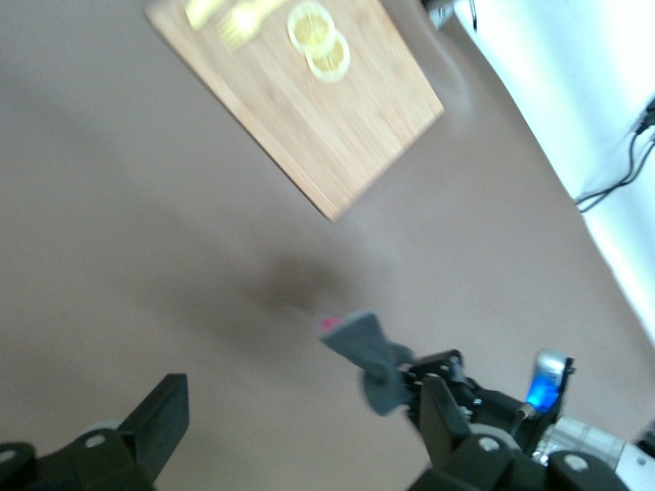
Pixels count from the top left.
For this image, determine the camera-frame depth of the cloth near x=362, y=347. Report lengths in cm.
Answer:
~39.0 centimetres.
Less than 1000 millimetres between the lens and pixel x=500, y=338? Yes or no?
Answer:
Yes.
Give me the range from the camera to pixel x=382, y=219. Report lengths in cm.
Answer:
~61.6 centimetres.
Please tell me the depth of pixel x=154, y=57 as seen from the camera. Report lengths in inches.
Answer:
~18.0 inches.
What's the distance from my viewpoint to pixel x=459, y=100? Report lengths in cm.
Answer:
~60.6 centimetres.
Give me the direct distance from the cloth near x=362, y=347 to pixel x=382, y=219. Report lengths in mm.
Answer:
~271 millimetres.
